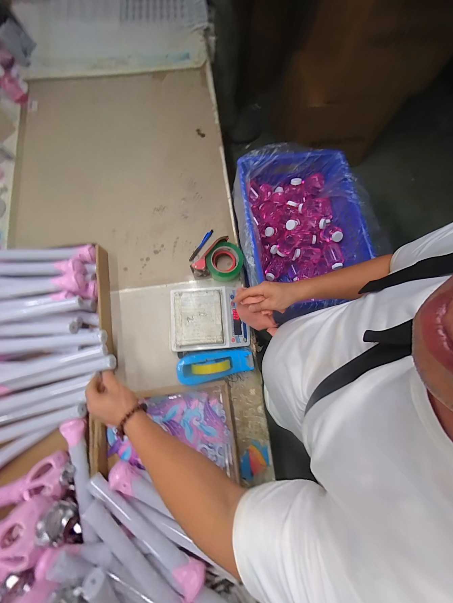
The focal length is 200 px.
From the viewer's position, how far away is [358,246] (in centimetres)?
62.9

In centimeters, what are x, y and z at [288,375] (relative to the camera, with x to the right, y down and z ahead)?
(10.8, 12.9, 35.1)

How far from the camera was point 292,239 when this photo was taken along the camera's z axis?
0.730m

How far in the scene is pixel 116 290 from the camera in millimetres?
633

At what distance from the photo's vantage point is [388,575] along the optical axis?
0.118 metres

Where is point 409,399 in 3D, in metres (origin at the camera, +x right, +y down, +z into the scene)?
(0.140, 0.075, 0.154)

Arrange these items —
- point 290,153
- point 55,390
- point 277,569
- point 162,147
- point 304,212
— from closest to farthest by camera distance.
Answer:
1. point 277,569
2. point 55,390
3. point 290,153
4. point 304,212
5. point 162,147

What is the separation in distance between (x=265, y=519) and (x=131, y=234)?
734 mm

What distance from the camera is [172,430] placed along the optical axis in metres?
0.534

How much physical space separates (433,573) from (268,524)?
137mm

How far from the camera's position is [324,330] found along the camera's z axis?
1.117 ft

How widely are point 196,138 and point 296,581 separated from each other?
3.517 ft

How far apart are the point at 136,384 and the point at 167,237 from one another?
0.461 meters

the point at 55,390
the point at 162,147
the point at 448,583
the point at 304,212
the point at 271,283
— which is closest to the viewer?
the point at 448,583

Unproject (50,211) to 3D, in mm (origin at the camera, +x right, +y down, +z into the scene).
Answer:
(-649, -332, 744)

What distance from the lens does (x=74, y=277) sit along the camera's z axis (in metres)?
0.536

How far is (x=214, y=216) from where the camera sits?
2.270 feet

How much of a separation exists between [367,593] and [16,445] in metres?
0.731

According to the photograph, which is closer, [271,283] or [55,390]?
[271,283]

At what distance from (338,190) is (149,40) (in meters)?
1.102

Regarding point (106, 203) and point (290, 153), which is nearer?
point (290, 153)

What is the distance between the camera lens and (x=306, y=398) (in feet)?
0.986

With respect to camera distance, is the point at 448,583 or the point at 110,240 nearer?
the point at 448,583
